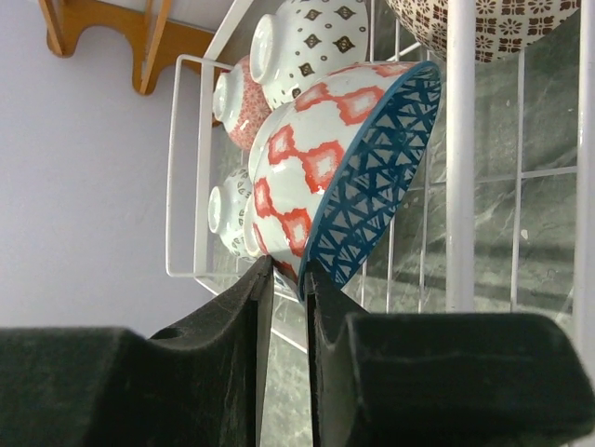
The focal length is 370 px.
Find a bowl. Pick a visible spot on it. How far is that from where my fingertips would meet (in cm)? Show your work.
Where the fingertips would meet: at (296, 262), depth ≈ 14.9 cm
Bowl: at (344, 151), depth ≈ 11.9 cm
Forward = object depth - fingertip depth = 11.9 - 14.9 = -3.0 cm
Right of the fingertips ≈ 1.6 cm
Down from the fingertips ≈ -3.9 cm
Distance = sqrt(forward^2 + right^2 + down^2) = sqrt((-3.0)^2 + 1.6^2 + (-3.9)^2) = 5.2 cm
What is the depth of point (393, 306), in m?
0.286
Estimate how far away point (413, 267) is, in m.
0.269
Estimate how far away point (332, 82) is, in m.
0.142
